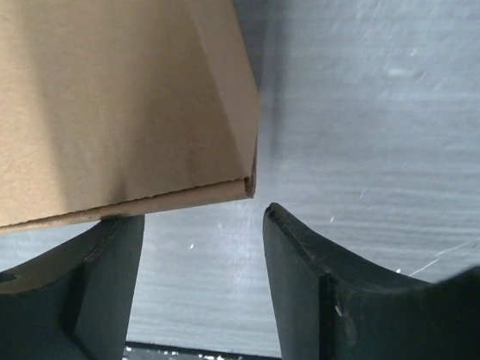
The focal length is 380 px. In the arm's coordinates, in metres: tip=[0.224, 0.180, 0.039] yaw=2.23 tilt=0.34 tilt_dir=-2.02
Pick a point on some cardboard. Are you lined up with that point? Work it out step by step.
Cardboard: pixel (53, 95)
Spot straight below the gripper: (212, 167)
Error right in the picture ≈ -0.032 m
Error up in the picture ≈ 0.059 m
Picture right, in the arm's axes = (cos(yaw), sin(yaw)) = (cos(2.23), sin(2.23)) = (-0.612, 0.790)
Picture up, in the arm's axes = (-sin(yaw), cos(yaw)) = (-0.790, -0.612)
Move = error right · picture right + error up · picture up = -0.032 · (-0.612, 0.790) + 0.059 · (-0.790, -0.612) = (-0.027, -0.061) m
Goal = tip + move = (0.224, 0.180) + (-0.027, -0.061) = (0.197, 0.119) m
Length of the move = √((-0.027)² + (-0.061)²) = 0.067 m
Lined up (within 0.02 m)? 0.067 ≥ 0.02, so no
